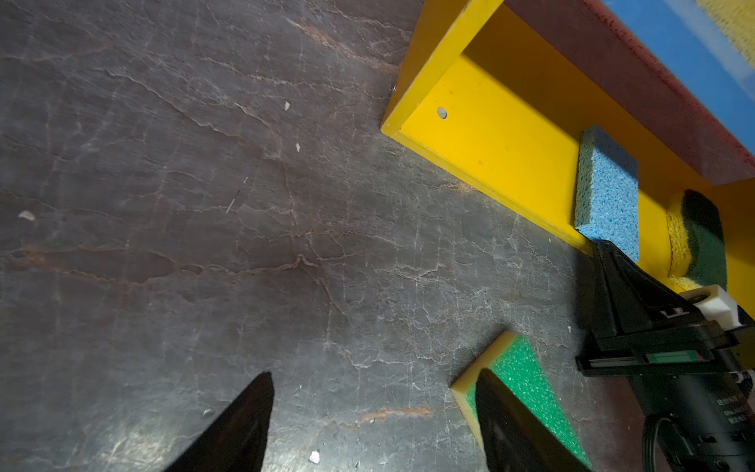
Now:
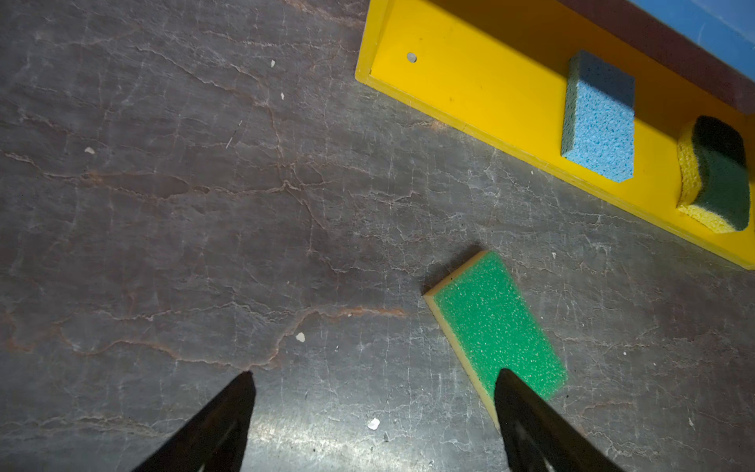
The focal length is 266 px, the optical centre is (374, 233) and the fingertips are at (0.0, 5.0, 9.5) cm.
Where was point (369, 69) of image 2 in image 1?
[400, 124]
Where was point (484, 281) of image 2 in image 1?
[516, 372]
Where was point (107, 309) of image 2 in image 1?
[44, 455]
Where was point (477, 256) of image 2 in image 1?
[504, 339]
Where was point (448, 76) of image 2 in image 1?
[477, 136]
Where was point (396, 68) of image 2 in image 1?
[426, 123]
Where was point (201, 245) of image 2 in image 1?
[189, 346]
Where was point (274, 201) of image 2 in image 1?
[285, 282]
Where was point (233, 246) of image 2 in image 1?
[232, 345]
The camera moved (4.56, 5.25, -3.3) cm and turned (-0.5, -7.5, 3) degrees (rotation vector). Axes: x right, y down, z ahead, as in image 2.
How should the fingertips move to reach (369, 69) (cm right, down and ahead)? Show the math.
Same point in image 1: (400, 124)
Lens distortion: small
Without the rotation = (400, 124) rotated by (0.5, 7.5, -3) degrees = (430, 117)
Shift in x = 430 - 369 = 61 px
Pixels from centre = 430 - 374 = 56 px
Depth = (focal length * move right - pixels from centre * move ahead) / shift = (266 * 4.56 - 56 * (-3.3)) / 61 = (1212.96 - (-184.8)) / 61 = 1397.76 / 61 = 22.9 cm
Right of the camera ~ -0.4 cm
Down from the camera ~ -13.2 cm
From the fingertips = (right, down, depth) - fingertips = (-0.4, -13.2, 22.9) - (0.0, 5.0, 9.5) = (-0.4, -18.2, 13.4) cm
Between the fingers? no
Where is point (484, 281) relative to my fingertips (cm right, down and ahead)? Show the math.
Same point in image 1: (516, 372)
Lens distortion: small
Without the rotation = (516, 372) rotated by (0.5, 7.5, -3) degrees = (571, 372)
Shift in y = 372 - 281 = 91 px
Pixels from centre = 372 - 233 = 139 px
Depth = (focal length * move down - pixels from centre * move ahead) / shift = (266 * 5.25 - 139 * (-3.3)) / 91 = (1396.5 - (-458.7)) / 91 = 1855.2 / 91 = 20.4 cm
Right of the camera ~ 8.4 cm
Down from the camera ~ 3.4 cm
From the fingertips = (right, down, depth) - fingertips = (8.4, 3.4, 20.4) - (0.0, 5.0, 9.5) = (8.4, -1.6, 10.9) cm
Between the fingers? no
